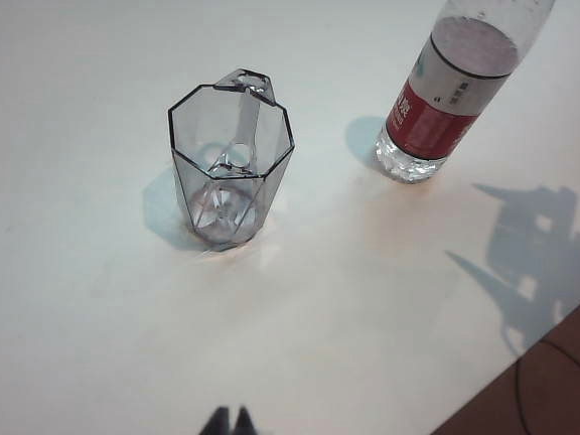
Operator: Not the length, the width: how wide is the mug, in centimetres? Tell me briefly.
Robot: 7.6cm, roughly.
